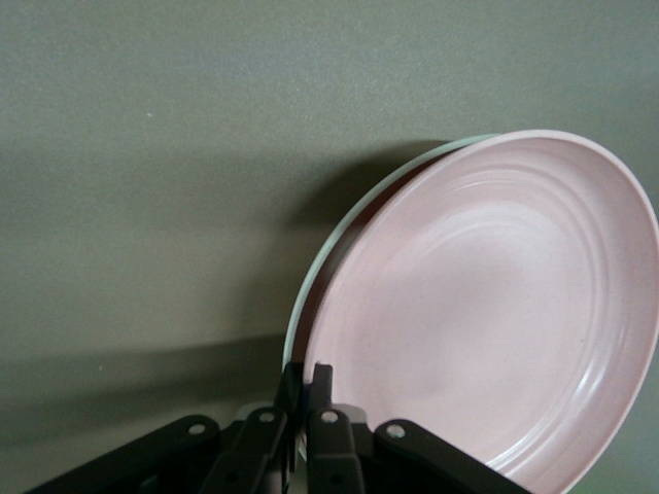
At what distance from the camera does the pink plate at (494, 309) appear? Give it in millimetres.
Approximately 190 mm.
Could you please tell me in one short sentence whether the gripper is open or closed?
The gripper looks nearly closed, with its fingers close together at the edge of the plates.
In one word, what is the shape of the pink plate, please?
Round
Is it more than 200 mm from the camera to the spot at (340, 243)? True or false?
False.
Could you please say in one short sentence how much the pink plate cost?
I can't tell the plate's price from the photo.
